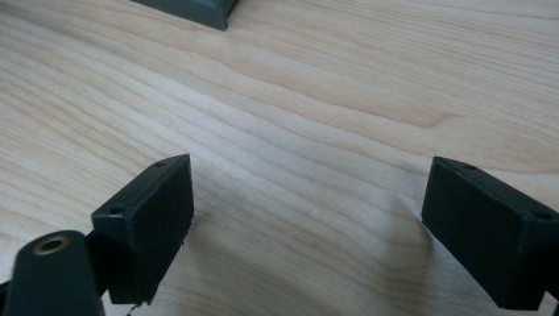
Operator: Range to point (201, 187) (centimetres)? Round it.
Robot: 11 cm from the camera.
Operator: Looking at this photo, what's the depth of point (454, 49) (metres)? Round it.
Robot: Maybe 0.15 m.
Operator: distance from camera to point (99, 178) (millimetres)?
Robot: Somewhere near 113 mm.
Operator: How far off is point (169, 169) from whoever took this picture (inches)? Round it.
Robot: 3 in.
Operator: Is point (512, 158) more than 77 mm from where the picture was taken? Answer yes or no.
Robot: yes
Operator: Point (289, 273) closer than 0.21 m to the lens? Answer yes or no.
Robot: yes
